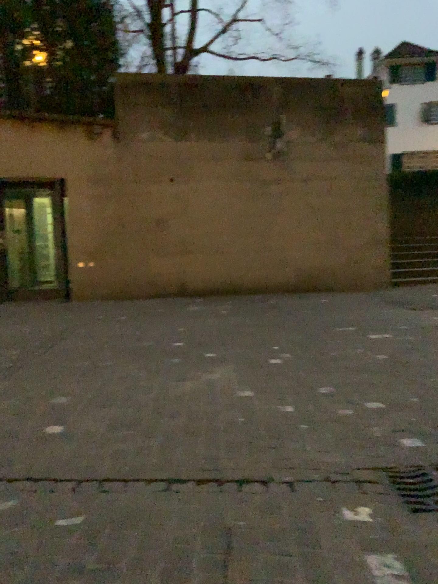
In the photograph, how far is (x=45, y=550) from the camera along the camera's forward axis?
1.67 m

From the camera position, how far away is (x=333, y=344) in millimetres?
4570

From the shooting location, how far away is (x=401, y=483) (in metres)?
2.15

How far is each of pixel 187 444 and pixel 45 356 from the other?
225cm

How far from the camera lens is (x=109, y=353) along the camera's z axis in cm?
439

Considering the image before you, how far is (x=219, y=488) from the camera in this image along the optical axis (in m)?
2.12

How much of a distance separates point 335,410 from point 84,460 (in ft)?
4.97

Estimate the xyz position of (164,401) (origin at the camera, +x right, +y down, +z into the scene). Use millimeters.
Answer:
(-355, 766, 3215)

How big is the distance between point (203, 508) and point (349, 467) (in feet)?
2.52

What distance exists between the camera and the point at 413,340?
181 inches

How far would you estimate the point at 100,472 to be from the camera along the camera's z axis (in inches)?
89.7

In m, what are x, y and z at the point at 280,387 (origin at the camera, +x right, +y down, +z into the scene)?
(0.44, 0.73, 3.45)

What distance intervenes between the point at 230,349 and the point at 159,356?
67 centimetres

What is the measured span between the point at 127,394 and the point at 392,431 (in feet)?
5.62

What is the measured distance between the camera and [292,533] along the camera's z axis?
176 centimetres

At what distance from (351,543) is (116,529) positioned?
850mm

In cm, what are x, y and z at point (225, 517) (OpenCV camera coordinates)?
(3, 90, 188)

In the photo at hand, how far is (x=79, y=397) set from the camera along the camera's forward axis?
10.8ft
